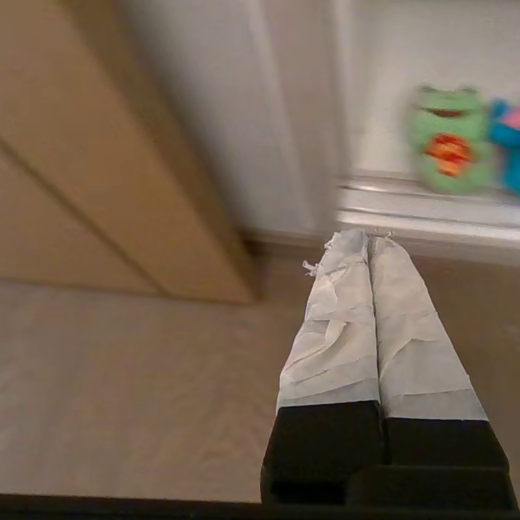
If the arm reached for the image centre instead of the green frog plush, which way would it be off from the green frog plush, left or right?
Left
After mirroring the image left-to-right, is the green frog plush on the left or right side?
Left
